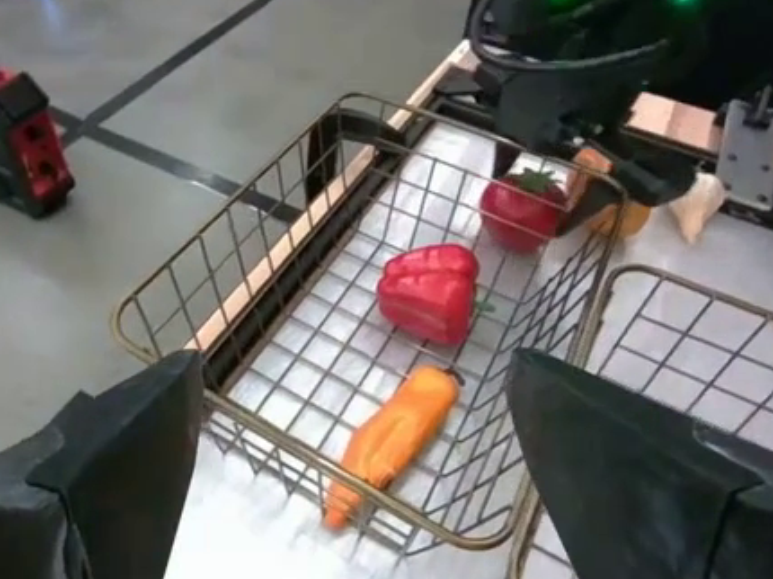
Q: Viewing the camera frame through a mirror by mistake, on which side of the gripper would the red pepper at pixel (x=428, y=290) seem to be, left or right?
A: left
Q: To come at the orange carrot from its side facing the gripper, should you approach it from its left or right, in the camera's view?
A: left
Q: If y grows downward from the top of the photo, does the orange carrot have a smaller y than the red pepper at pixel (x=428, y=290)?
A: no
